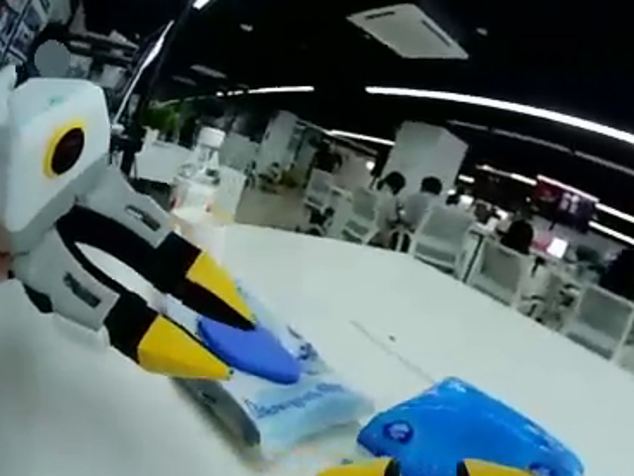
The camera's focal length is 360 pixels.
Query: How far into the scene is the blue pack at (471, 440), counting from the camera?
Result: The camera is 6.7 inches from the blue pack at (471, 440).
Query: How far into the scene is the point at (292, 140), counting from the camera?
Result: The camera is 207.0 inches from the point at (292, 140).
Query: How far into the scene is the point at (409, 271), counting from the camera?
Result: The camera is 36.6 inches from the point at (409, 271).
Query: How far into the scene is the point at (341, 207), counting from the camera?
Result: The camera is 162.6 inches from the point at (341, 207).
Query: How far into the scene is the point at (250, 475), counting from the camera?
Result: The camera is 7.0 inches from the point at (250, 475).
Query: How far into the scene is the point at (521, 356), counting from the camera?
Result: The camera is 20.3 inches from the point at (521, 356).
